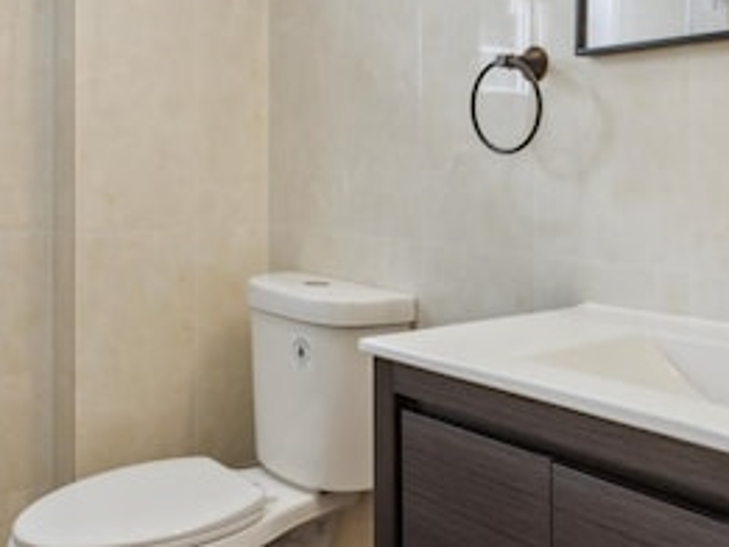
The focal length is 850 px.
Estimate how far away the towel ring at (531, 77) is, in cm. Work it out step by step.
Opposite edges: (509, 52), (509, 156)
Physical size ~ 18.3 cm
Apparent size = 156 - 52 = 104 px
Distance from the camera = focal length * physical size / apparent size = 850 * 18.3 / 104 = 149.6 cm
